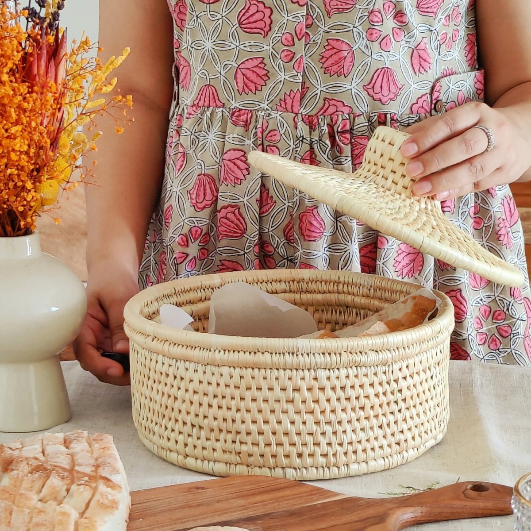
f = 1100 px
Estimate the physical length of the woven rattan basket from the picture.
A: 4.9 inches
B: 9.8 inches
B: 9.8 inches

Estimate the camera's range to the woven rattan basket.
A: 21.1 inches
B: 33.5 inches
B: 33.5 inches

